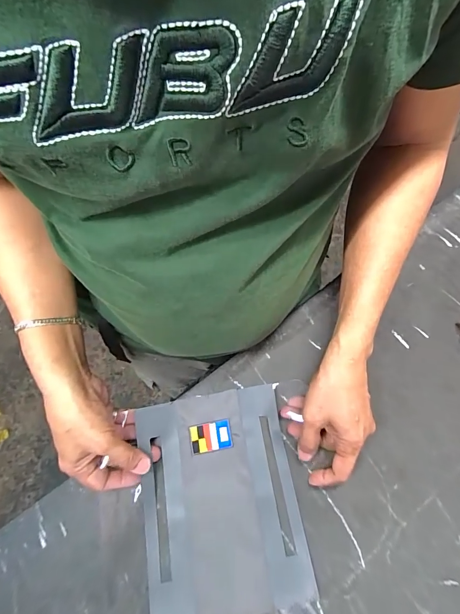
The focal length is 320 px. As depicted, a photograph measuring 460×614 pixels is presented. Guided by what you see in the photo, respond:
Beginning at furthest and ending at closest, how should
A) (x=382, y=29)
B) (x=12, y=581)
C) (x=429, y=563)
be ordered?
(x=12, y=581) > (x=429, y=563) > (x=382, y=29)

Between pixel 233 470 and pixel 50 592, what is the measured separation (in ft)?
0.771

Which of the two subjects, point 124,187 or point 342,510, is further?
point 342,510

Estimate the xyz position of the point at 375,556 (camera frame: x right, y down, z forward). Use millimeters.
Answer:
(160, 270, 358)

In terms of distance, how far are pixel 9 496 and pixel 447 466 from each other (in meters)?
1.530

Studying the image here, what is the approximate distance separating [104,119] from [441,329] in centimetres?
46.0

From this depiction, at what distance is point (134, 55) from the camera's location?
0.145 meters

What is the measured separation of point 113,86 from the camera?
5.98 inches

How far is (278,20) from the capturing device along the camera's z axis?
0.426 ft

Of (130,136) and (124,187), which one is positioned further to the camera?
(124,187)

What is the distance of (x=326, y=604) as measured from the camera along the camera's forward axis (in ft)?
1.143

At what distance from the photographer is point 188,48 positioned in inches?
5.65

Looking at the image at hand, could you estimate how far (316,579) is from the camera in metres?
0.353

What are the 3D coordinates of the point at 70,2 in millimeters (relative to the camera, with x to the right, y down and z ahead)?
(-63, -122, 125)

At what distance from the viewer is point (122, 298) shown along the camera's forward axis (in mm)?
291

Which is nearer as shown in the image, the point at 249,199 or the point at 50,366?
the point at 249,199

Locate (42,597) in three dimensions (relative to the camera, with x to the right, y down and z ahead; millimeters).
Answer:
(-205, 316, 380)

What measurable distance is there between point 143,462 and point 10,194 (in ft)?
1.031

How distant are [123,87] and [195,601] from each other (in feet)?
1.535

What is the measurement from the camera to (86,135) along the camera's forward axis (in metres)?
0.171

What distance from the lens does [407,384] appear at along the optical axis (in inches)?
16.14

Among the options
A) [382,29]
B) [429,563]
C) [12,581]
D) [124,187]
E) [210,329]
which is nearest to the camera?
[382,29]

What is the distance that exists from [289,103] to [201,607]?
0.471 metres
